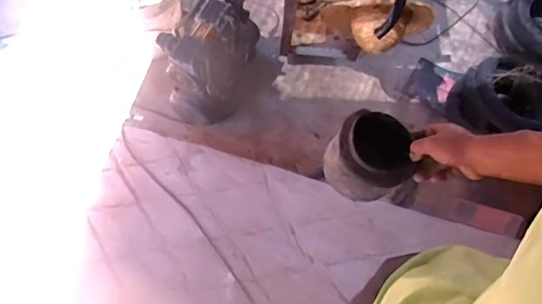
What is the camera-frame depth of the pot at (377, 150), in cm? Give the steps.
Edge pixels: (322, 163), (421, 163)
Real size across the view ≈ 17.1 cm
Apparent size = 421 − 322 = 99 px
Focal length ≈ 470 px
Depth = focal length × real size / apparent size = 470 × 17.1 / 99 = 81.2 cm
